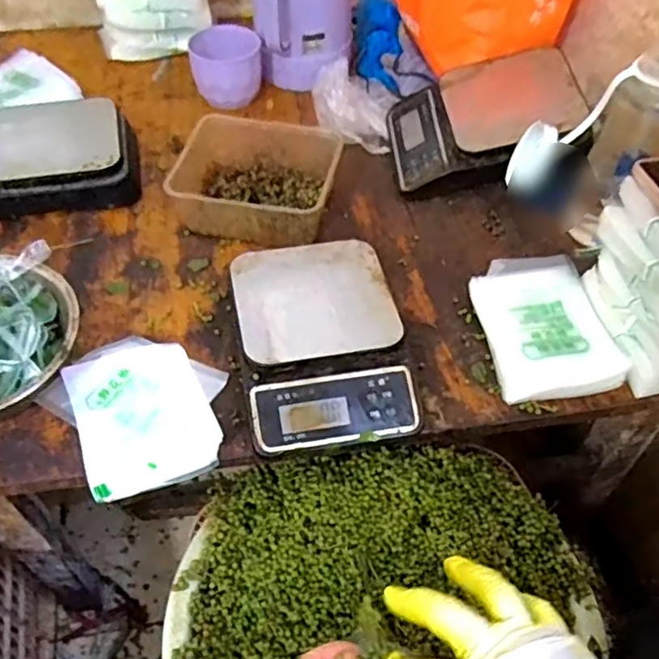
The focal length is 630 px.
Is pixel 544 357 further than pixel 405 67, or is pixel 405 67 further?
pixel 405 67

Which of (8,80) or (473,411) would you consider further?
(8,80)

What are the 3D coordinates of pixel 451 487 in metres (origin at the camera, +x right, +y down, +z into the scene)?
(0.115, 0.151, 0.581)

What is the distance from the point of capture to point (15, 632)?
0.736 metres

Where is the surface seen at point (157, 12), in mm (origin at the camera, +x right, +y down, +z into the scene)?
(-233, -417, 922)

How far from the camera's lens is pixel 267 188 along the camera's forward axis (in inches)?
29.19

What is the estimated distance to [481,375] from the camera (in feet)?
1.979

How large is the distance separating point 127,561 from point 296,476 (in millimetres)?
451

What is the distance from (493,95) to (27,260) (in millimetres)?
530

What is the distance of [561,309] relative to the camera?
2.087 ft

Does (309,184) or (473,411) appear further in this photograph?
(309,184)

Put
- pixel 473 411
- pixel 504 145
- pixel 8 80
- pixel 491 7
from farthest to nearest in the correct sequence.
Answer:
pixel 8 80
pixel 491 7
pixel 504 145
pixel 473 411

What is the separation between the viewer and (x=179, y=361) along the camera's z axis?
1.930 feet

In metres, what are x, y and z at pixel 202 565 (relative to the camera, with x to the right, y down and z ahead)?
(-0.117, 0.219, 0.554)

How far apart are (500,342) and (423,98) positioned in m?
0.358

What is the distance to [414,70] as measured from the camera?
89.9cm

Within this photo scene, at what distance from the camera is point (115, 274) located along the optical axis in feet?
2.227

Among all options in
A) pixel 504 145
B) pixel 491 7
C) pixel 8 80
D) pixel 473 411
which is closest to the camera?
pixel 473 411

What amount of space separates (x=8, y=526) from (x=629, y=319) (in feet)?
2.140

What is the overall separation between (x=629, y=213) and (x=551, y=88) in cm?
21.9

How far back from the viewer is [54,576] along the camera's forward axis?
28.29 inches

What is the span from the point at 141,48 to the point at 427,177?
46.3 centimetres

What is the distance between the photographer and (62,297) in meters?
0.589
